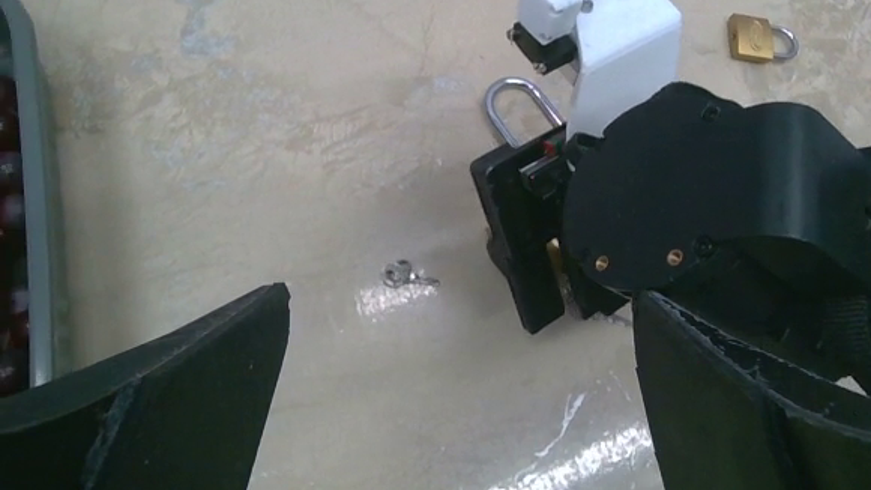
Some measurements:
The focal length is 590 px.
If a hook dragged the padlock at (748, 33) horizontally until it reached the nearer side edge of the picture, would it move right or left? right
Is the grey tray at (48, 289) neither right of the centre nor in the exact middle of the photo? yes
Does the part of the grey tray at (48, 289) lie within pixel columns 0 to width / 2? yes
